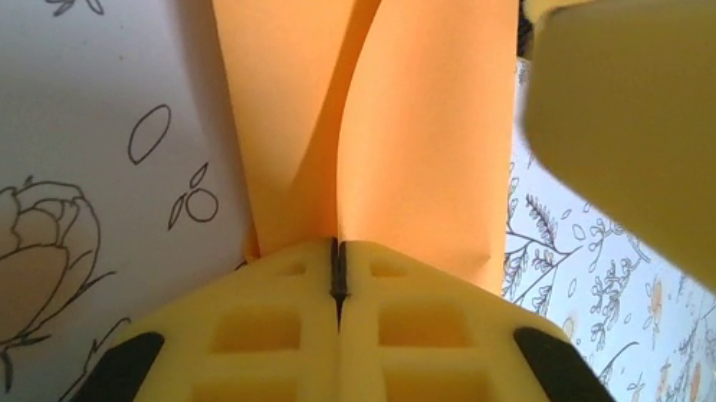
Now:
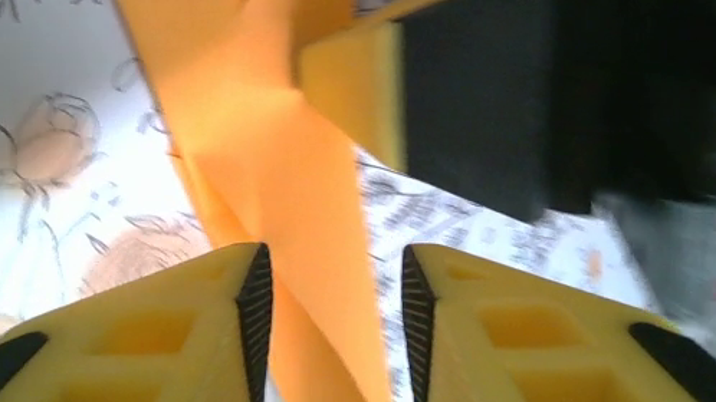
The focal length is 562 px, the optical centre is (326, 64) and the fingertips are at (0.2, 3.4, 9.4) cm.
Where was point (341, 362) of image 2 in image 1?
out of view
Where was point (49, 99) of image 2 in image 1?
[14, 191]
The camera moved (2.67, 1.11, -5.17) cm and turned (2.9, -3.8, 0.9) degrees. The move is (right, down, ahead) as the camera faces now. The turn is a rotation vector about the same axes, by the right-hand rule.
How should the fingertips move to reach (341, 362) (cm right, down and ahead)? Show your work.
In image 1: out of view, so can't triangulate
Depth by eye ~ 16.8 cm
Right of the camera = (x - centre x) * depth / focal length = (341 - 326) * 16.8 / 562 = 0.4 cm
Down from the camera = (y - centre y) * depth / focal length = (362 - 64) * 16.8 / 562 = 8.9 cm
Offset = (right, down, depth) - fingertips = (0.4, 8.9, 16.8) - (0.2, 3.4, 9.4) = (0.2, 5.5, 7.4) cm
Would closing now pinch that exact spot? no
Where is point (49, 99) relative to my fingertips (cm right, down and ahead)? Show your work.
In image 1: (14, 191)
Lens distortion: small
With the camera's turn undone = (14, 191) rotated by (-2.9, 3.8, -0.9) degrees = (60, 221)
Parallax in y = 221 - 99 = 122 px
Pixels from centre = 221 - 64 = 157 px
Depth = (focal length * move down - pixels from centre * move ahead) / parallax = (562 * 1.11 - 157 * (-5.17)) / 122 = (623.82 - (-811.69)) / 122 = 1435.51 / 122 = 11.8 cm
Right of the camera = (x - centre x) * depth / focal length = (49 - 326) * 11.8 / 562 = -5.8 cm
Down from the camera = (y - centre y) * depth / focal length = (99 - 64) * 11.8 / 562 = 0.7 cm
Offset = (right, down, depth) - fingertips = (-5.8, 0.7, 11.8) - (0.2, 3.4, 9.4) = (-6.0, -2.7, 2.4) cm
Would closing now pinch that exact spot? no
